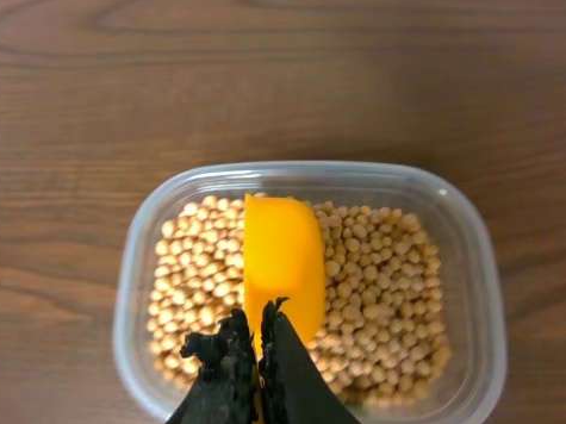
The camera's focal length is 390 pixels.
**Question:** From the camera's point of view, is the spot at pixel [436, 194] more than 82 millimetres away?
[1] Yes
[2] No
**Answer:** 1

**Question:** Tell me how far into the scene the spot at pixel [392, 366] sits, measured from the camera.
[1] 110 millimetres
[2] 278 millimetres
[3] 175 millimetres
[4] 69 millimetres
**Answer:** 3

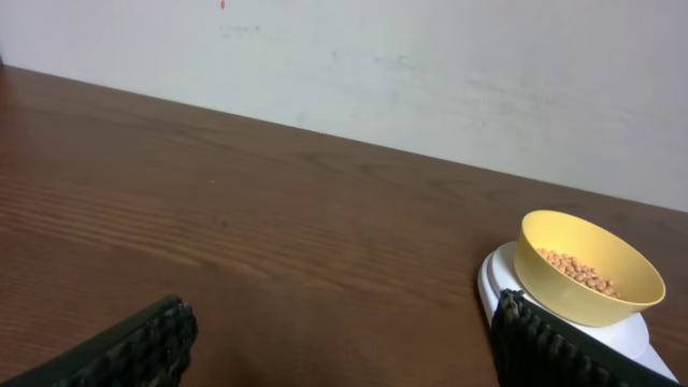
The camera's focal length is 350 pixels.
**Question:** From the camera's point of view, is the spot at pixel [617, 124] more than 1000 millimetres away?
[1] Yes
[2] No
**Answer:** 2

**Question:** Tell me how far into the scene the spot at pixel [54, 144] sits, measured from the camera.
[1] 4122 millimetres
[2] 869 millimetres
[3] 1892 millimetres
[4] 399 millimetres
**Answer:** 4

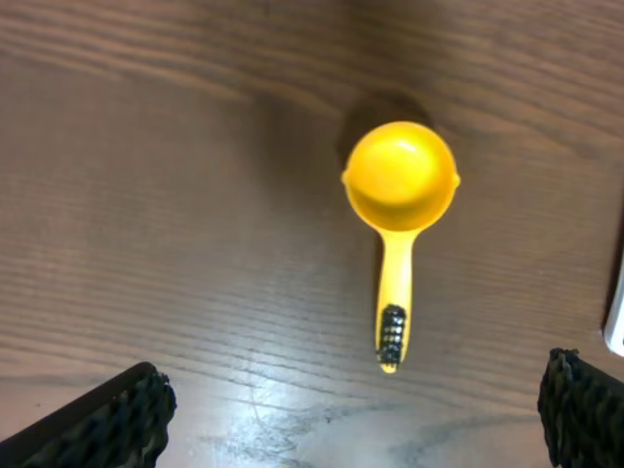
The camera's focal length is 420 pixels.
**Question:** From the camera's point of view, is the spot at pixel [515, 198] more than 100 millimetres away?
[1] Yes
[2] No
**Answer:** 1

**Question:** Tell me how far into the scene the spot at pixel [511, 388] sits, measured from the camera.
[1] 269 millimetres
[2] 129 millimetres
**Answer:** 1

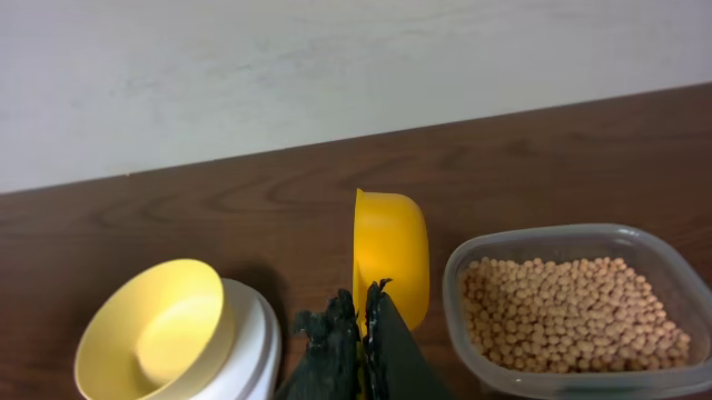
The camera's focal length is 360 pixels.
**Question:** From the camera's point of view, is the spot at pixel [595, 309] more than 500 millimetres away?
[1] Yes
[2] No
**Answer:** 2

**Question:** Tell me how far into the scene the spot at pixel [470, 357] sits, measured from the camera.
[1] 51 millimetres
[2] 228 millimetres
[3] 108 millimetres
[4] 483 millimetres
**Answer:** 2

